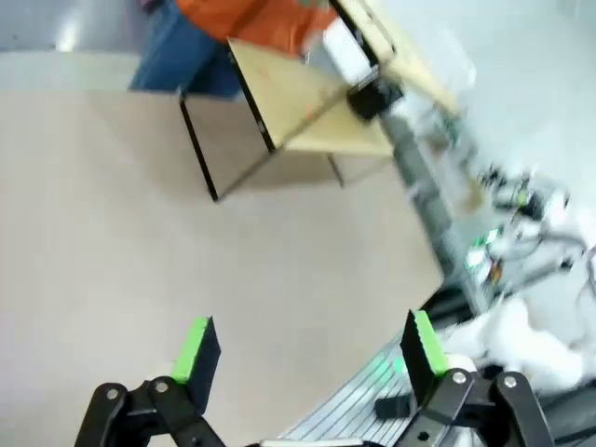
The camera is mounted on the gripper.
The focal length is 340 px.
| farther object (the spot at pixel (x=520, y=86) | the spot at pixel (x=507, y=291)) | The spot at pixel (x=520, y=86). |
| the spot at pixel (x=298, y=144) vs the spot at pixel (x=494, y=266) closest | The spot at pixel (x=298, y=144). |
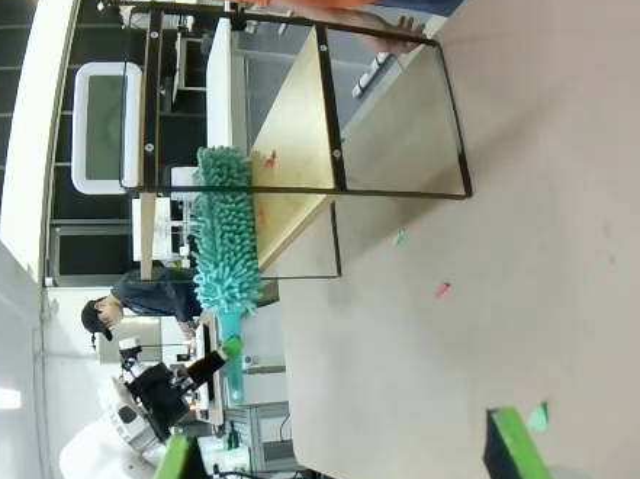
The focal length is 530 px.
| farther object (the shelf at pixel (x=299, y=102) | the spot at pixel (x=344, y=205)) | The spot at pixel (x=344, y=205). |
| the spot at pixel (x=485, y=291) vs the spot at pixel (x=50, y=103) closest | The spot at pixel (x=485, y=291). |
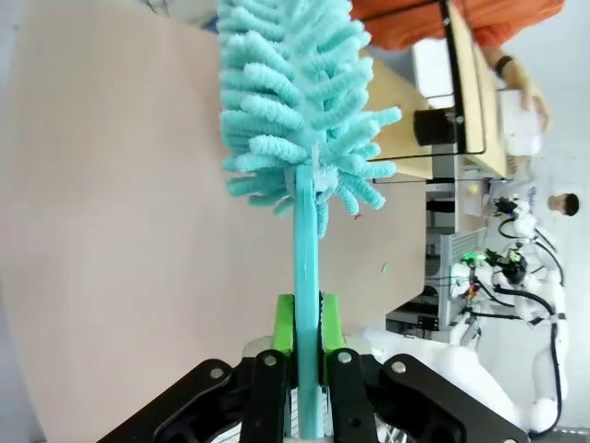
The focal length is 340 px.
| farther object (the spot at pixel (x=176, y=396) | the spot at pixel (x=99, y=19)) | The spot at pixel (x=99, y=19). |
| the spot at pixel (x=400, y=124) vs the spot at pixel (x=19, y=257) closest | The spot at pixel (x=19, y=257). |
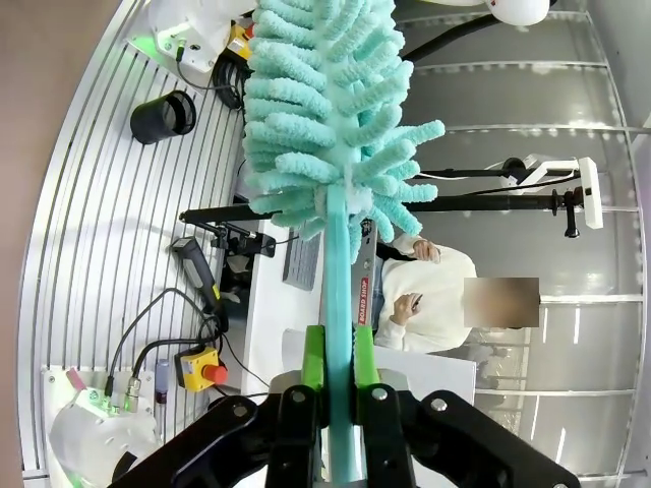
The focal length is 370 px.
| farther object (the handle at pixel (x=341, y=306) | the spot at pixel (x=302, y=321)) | The spot at pixel (x=302, y=321). |
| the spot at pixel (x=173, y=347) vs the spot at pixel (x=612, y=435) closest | The spot at pixel (x=173, y=347). |
